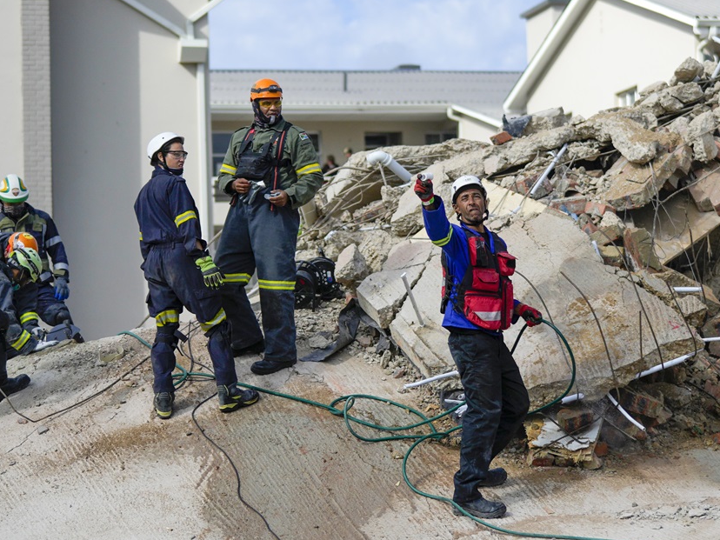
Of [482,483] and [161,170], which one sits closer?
[482,483]

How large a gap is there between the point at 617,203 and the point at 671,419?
1962mm

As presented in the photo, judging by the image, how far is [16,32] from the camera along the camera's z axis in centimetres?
1462

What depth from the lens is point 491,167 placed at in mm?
9106

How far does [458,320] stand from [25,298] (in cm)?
497

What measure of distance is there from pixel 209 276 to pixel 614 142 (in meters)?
3.87

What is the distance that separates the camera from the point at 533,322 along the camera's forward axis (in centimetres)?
575

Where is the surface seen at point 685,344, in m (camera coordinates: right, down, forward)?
(2.26, 0.52, 6.63)

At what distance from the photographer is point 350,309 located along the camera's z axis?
8.10 meters

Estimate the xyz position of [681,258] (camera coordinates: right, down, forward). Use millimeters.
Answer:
(2804, -97, 8315)

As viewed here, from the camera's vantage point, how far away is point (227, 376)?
6.89 m

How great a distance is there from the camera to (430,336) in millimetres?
7018

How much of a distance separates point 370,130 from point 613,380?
711 inches

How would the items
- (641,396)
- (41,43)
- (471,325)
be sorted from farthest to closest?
(41,43)
(641,396)
(471,325)

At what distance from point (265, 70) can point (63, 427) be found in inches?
791

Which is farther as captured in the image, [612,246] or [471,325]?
[612,246]

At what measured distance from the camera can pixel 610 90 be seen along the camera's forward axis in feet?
56.1

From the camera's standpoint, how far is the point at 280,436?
664 centimetres

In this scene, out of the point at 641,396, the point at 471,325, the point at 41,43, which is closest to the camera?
the point at 471,325

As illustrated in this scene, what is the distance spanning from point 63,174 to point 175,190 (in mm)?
8951

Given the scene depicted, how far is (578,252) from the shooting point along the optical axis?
23.5ft

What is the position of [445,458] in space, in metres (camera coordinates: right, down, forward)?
(0.57, 1.24, 6.42)

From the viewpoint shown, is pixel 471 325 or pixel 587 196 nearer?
pixel 471 325
